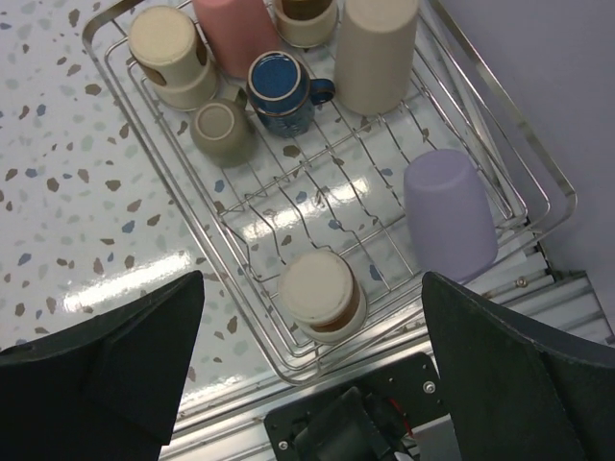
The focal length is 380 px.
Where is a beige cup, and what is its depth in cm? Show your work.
Location: (223, 133)
Endpoints: (214, 99), (231, 166)
Size in the image = sqrt((231 - 214)**2 + (166 - 99)**2) = 69 px
Actual size ~ 7.2 cm
Distance = focal length * actual size / size in the image = 380 * 7.2 / 69 = 39.7 cm
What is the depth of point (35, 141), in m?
0.471
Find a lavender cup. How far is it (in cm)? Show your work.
Location: (454, 235)
Endpoints: (432, 151), (465, 280)
Size in the image = sqrt((465 - 432)**2 + (280 - 151)**2) = 133 px
Actual size ~ 11.8 cm
Distance = focal length * actual size / size in the image = 380 * 11.8 / 133 = 33.7 cm
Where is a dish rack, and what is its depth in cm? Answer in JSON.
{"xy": [323, 187], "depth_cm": 45.0}
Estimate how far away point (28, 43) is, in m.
0.483
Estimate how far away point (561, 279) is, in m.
0.448
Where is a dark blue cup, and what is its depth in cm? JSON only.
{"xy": [284, 98], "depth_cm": 35.0}
